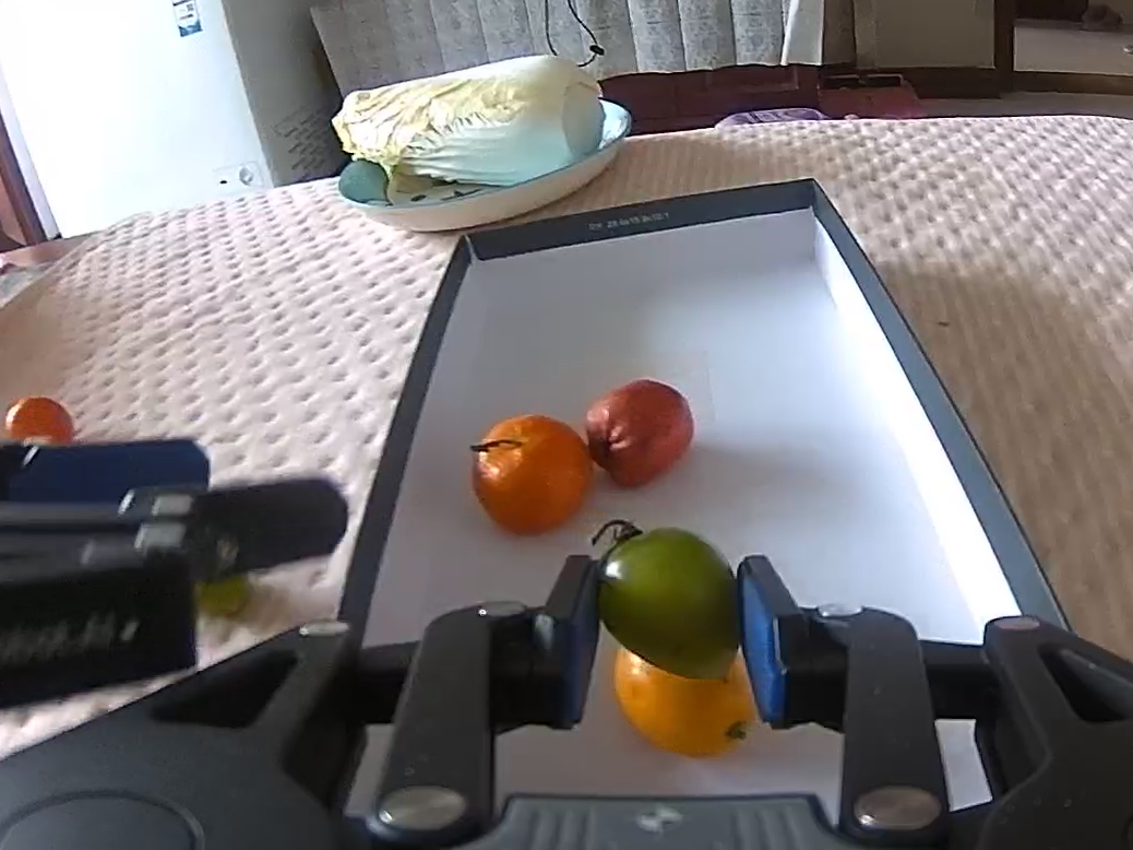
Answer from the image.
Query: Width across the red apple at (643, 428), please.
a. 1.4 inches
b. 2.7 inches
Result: a. 1.4 inches
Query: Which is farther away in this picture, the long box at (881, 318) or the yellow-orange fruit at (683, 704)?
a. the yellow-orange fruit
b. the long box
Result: b. the long box
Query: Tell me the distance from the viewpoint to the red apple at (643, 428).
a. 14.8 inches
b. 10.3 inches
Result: b. 10.3 inches
